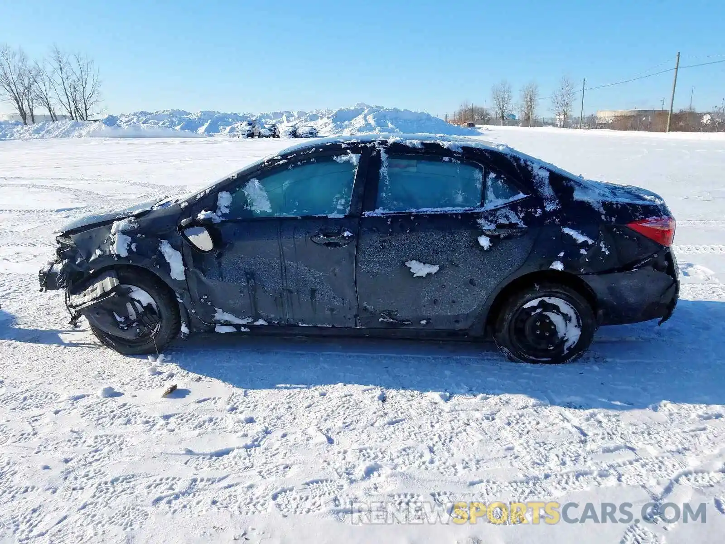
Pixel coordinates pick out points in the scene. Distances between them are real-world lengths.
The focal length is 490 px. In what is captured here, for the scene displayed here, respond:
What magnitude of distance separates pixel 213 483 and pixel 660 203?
3.43m

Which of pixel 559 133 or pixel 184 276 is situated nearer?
pixel 184 276

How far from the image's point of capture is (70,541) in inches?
83.4

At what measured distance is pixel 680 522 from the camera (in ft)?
7.07

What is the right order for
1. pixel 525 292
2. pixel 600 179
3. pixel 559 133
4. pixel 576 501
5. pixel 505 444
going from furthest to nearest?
1. pixel 559 133
2. pixel 600 179
3. pixel 525 292
4. pixel 505 444
5. pixel 576 501

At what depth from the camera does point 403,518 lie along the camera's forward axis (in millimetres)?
2217

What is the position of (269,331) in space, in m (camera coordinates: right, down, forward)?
(-0.69, 0.45, 3.65)

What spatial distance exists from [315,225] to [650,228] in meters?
2.31

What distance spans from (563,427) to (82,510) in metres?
2.56

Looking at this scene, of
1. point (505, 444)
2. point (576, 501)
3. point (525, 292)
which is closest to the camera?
point (576, 501)

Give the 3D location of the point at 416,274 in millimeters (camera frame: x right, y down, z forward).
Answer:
(380, 18, 3424)

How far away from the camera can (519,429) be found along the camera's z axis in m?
2.84

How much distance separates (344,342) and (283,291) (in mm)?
738

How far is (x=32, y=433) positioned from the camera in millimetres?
2848

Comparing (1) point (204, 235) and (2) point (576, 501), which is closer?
(2) point (576, 501)

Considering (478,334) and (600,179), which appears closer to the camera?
(478,334)

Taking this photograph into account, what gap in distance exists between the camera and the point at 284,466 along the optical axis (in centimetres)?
256

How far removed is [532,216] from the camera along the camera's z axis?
337cm

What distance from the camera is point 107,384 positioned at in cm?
340

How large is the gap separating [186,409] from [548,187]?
9.41 feet

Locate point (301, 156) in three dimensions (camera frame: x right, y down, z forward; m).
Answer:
(-0.45, -0.84, 3.56)

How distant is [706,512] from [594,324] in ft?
4.74

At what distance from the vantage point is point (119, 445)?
2.74m
